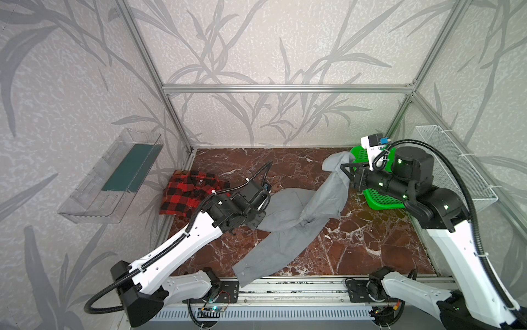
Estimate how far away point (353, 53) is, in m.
0.873
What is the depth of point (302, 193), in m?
0.962
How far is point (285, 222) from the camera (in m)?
0.874
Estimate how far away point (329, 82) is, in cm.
97.8
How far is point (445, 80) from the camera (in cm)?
82.4
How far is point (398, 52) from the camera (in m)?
0.873
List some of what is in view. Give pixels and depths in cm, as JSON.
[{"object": "aluminium frame horizontal bar", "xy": [165, 87], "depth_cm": 96.4}]
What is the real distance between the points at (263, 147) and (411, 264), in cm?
92.3
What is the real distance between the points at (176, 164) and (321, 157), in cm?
84.2
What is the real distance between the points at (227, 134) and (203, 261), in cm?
70.0
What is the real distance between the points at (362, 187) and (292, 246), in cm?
46.7
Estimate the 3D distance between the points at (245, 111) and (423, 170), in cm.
88.7
